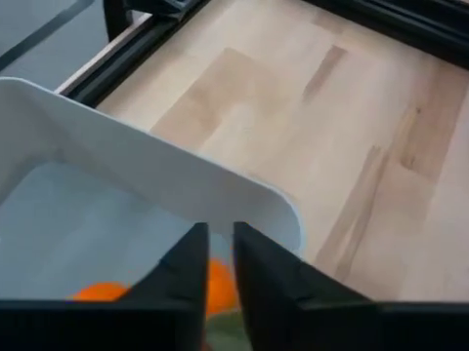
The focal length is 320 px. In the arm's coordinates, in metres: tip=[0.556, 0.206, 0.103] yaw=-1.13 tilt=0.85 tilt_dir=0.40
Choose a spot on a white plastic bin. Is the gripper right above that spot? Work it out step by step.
White plastic bin: pixel (89, 156)
Where the gripper would land: (202, 289)
Gap right in the image ≈ -0.079 m
Gap up in the image ≈ 0.081 m
Image right, in the arm's axes = (cos(yaw), sin(yaw)) = (cos(-1.13), sin(-1.13)) = (0.427, -0.904)
Image up, in the arm's axes = (-sin(yaw), cos(yaw)) = (0.904, 0.427)
Move = gap right * image right + gap up * image up = -0.079 * (0.427, -0.904) + 0.081 * (0.904, 0.427) = (0.039, 0.106) m
Target = tip + move = (0.556, 0.206) + (0.039, 0.106) = (0.595, 0.312) m
Length of the move = sqrt(0.039^2 + 0.106^2) = 0.113 m
Lined up (within 0.02 m)? 0.113 >= 0.02, so no
